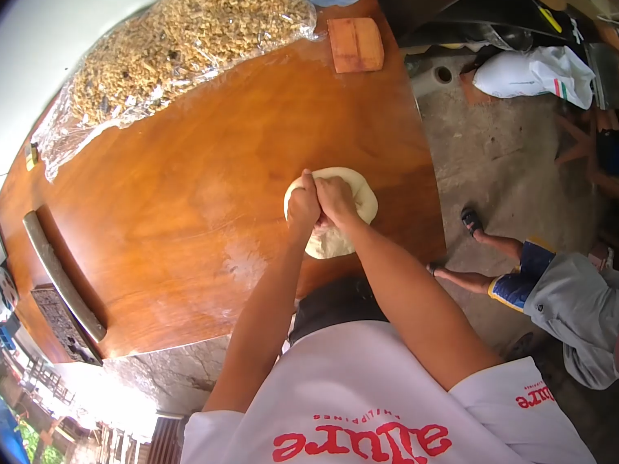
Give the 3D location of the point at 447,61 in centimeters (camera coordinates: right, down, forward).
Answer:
(79.7, -101.3, 106.1)

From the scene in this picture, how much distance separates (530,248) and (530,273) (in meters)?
0.13

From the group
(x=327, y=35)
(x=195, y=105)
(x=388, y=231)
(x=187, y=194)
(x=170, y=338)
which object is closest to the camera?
(x=327, y=35)

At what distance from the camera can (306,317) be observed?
52.1 centimetres

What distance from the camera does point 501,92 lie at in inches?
37.59

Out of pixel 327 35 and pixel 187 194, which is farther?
pixel 187 194

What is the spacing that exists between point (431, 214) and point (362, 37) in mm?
457

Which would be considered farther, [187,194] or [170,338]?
[170,338]

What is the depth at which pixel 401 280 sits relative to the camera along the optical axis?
30.0 centimetres

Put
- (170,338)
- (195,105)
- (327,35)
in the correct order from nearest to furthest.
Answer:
(327,35), (195,105), (170,338)

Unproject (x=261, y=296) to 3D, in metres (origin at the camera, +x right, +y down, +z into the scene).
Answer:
(-0.072, 0.095, 0.359)

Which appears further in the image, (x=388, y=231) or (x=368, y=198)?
(x=388, y=231)

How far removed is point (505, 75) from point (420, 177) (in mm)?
1105

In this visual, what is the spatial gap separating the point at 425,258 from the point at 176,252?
2.185ft

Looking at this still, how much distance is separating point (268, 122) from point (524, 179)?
1902mm

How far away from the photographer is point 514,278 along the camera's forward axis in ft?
3.09

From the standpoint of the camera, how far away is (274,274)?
0.38 m

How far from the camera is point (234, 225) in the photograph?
56.0 cm

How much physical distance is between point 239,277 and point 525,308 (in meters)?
1.19

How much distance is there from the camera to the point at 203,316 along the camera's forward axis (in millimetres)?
644

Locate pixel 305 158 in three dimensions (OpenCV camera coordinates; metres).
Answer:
(-0.010, -0.157, 0.523)

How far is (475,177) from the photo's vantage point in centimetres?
132.1

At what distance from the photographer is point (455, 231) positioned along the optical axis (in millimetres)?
1465
